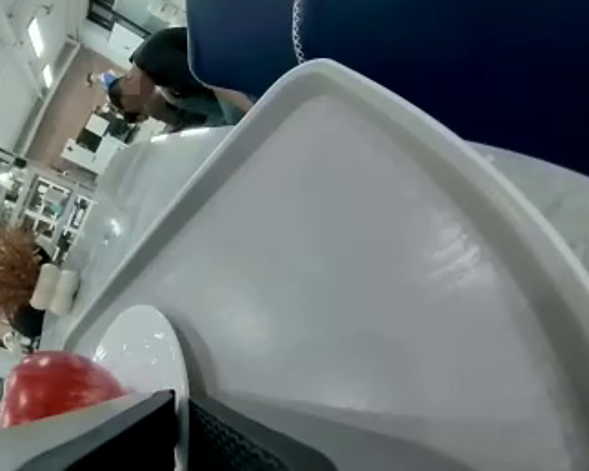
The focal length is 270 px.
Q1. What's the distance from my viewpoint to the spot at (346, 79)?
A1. 12.1 centimeters

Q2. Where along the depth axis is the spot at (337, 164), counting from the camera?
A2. 12.1 centimeters

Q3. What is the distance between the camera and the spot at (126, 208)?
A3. 36.2 centimeters

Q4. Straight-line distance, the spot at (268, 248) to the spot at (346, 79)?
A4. 8.3 centimeters

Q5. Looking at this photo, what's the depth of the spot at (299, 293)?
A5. 10.9 centimeters

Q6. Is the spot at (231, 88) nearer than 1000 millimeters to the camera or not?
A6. yes

